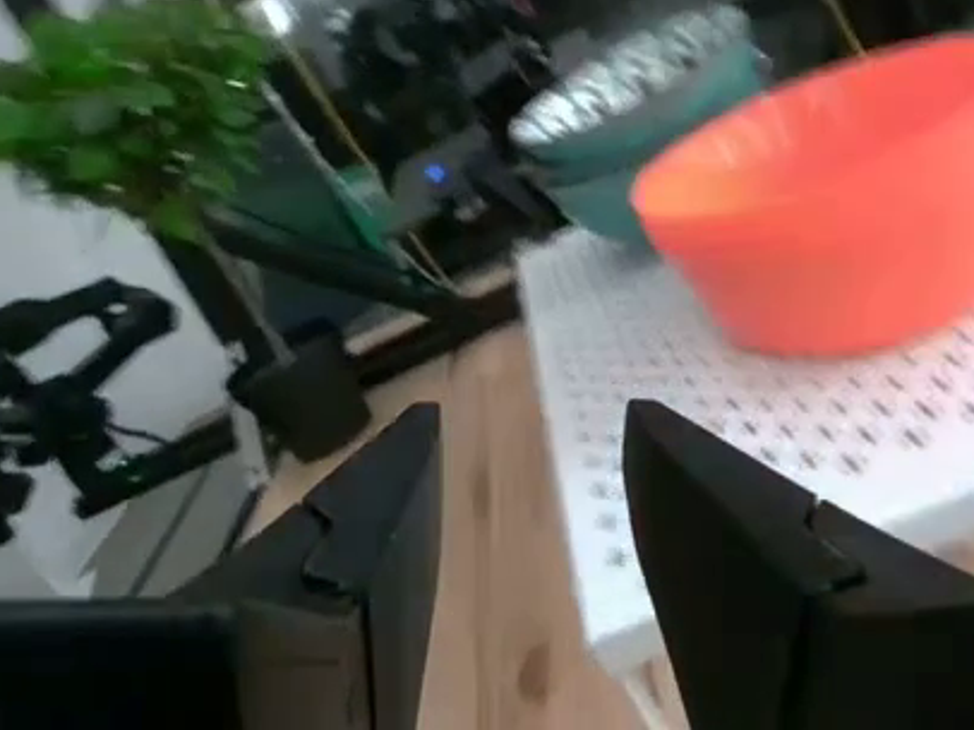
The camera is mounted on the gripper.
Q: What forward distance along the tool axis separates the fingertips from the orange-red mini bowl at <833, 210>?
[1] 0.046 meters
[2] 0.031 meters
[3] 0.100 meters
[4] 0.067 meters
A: 3
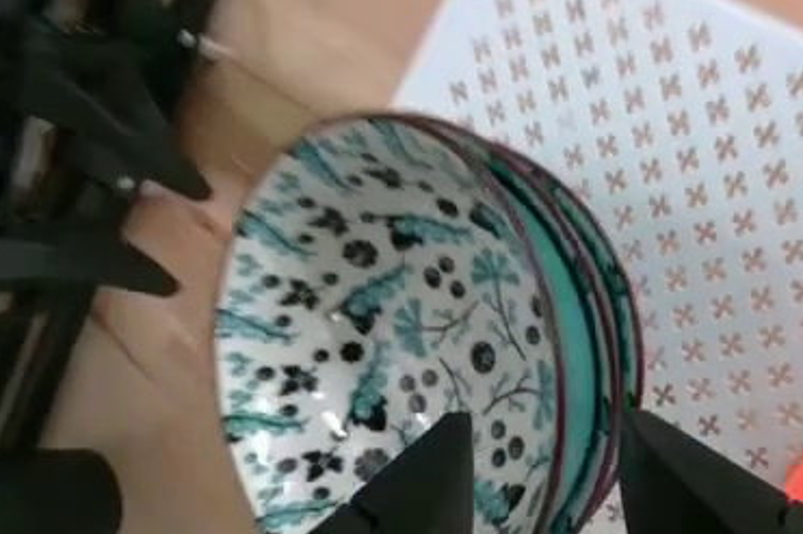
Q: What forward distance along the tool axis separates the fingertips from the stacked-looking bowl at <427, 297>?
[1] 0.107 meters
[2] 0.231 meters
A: 1
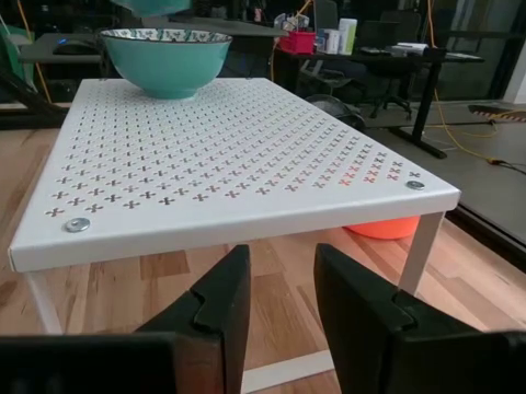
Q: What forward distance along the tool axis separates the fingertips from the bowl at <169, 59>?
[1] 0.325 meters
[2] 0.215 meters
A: 2
